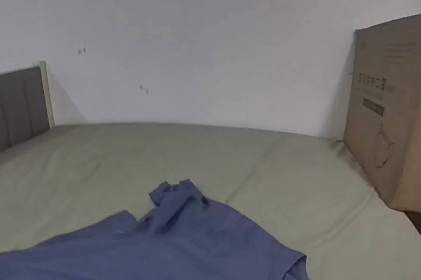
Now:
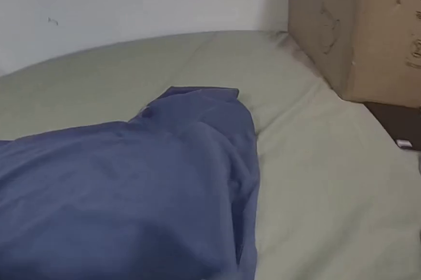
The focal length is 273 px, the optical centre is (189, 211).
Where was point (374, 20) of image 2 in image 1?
[420, 146]
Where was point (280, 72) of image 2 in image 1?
[341, 180]
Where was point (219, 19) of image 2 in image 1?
[288, 121]
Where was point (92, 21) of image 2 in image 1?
[179, 99]
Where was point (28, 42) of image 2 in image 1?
[116, 100]
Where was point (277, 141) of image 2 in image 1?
[342, 235]
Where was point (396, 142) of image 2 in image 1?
out of view
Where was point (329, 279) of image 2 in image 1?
out of view
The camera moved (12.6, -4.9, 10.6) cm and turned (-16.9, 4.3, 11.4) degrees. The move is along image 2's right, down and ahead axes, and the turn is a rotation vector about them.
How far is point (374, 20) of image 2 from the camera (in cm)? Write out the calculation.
Match in image 1: (420, 146)
Lens distortion: too large to triangulate
Estimated depth ≈ 34.1 cm
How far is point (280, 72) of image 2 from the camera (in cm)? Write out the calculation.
Match in image 1: (341, 180)
Lens distortion: too large to triangulate
Estimated depth ≈ 57.2 cm
